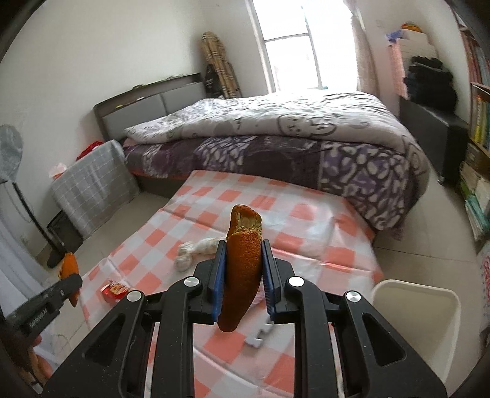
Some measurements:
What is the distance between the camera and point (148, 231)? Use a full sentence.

The depth of point (148, 231) is 52.2 centimeters.

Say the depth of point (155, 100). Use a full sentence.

Measured from the camera, point (155, 100) is 170.4 centimeters away.

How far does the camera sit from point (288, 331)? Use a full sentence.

The distance between the lens and point (288, 331) is 23.6 centimeters.

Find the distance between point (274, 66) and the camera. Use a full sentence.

Looking through the camera, point (274, 66) is about 220.0 centimeters away.

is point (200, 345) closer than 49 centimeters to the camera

Yes

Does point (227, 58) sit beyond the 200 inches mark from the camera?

No

